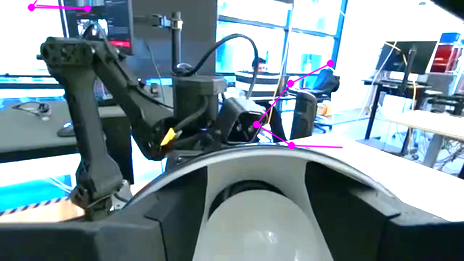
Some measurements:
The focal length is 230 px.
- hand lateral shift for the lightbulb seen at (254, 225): 0.1 inches to the left.
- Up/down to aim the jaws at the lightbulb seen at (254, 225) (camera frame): Down.
